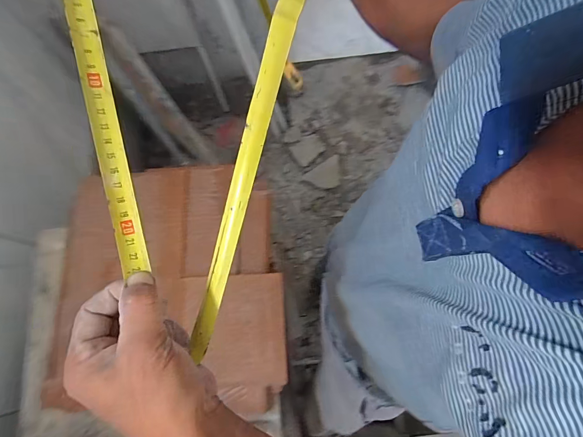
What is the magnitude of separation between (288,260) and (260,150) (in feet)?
3.975

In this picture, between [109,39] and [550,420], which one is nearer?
[550,420]

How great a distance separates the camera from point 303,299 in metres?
1.387

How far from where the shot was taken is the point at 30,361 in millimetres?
613

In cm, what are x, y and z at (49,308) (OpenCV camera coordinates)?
(-47.0, 17.5, 61.5)

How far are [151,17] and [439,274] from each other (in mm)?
1342

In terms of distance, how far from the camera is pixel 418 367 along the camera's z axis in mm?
237

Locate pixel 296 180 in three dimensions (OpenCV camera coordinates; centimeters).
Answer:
(2.3, -18.1, 151.8)

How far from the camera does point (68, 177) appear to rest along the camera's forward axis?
3.511ft

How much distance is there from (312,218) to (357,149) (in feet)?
1.350

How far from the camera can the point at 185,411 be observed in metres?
0.182

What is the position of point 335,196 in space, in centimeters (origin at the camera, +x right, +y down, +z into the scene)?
(20.6, -10.3, 148.2)

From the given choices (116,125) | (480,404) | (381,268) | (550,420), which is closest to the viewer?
(550,420)

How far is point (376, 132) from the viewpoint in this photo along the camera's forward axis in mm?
1535

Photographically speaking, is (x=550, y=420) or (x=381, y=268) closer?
(x=550, y=420)

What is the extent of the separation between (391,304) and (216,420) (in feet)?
0.520

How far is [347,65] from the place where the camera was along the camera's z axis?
161.0cm

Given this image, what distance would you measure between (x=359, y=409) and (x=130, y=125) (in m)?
1.625

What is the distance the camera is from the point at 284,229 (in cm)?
143.7

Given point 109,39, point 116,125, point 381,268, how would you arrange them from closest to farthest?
point 116,125 < point 381,268 < point 109,39

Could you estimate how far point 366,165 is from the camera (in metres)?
1.489

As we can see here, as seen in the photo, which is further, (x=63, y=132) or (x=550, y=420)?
(x=63, y=132)

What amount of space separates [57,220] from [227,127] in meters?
0.841
